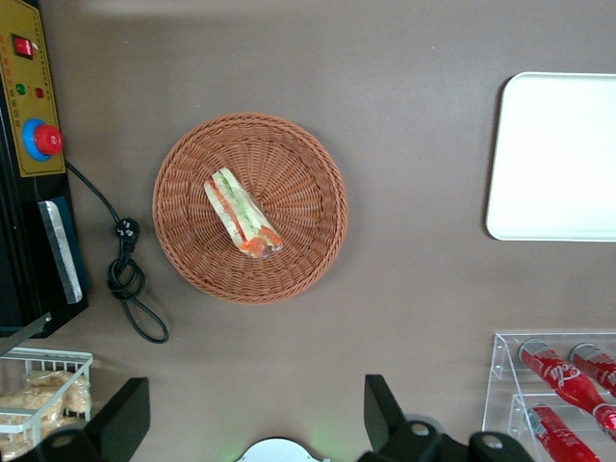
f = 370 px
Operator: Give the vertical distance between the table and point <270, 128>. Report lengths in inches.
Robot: 1.1 in
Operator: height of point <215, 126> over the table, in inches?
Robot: 1.5 in
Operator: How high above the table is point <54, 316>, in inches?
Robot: 3.5 in
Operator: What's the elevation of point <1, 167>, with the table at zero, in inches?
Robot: 5.5 in
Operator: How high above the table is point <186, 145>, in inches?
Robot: 1.9 in
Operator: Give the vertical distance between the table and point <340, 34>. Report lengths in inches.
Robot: 0.0 in
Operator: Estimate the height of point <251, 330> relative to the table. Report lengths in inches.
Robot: 0.0 in
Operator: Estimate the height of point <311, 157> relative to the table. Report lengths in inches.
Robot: 1.5 in
